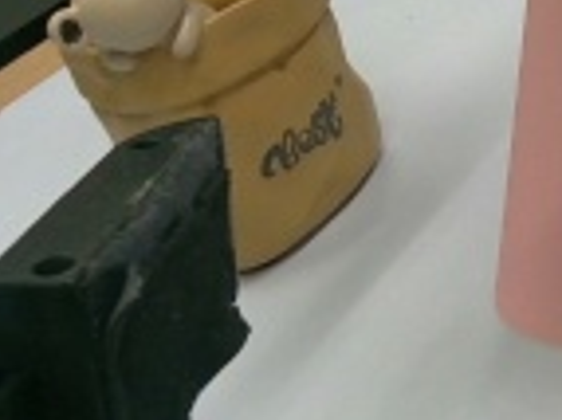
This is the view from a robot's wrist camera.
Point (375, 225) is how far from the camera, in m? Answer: 0.266 metres.
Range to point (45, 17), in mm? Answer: 1804 millimetres.
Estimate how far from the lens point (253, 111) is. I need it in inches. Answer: 9.6 inches.
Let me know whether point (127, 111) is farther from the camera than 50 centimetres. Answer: Nope.
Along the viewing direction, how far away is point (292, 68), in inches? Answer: 9.7 inches.
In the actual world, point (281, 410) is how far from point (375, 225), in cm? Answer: 6.9 centimetres.
